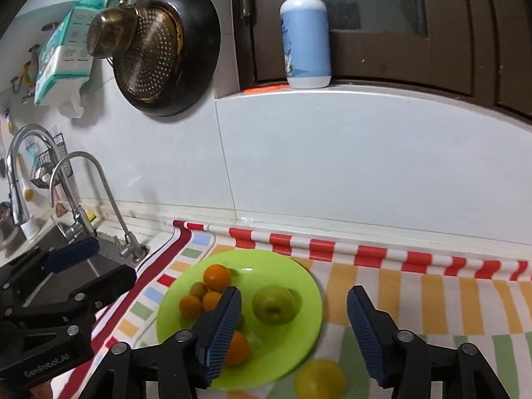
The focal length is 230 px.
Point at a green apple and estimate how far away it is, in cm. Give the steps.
Location: (272, 305)
Edges: (251, 305), (295, 305)
Apparent span = 295 − 251 = 44 px
Real span ≈ 5.0 cm
Depth = focal length × real span ÷ apparent span = 230 × 5.0 ÷ 44 = 26.1 cm
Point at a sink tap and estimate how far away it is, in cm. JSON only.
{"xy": [131, 246], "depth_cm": 39.1}
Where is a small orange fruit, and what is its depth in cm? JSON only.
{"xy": [218, 277], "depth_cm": 30.0}
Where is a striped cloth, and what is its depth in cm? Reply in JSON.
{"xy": [466, 305], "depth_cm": 25.9}
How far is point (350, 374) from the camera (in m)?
0.212
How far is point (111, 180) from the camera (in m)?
0.454
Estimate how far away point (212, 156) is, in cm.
34.0
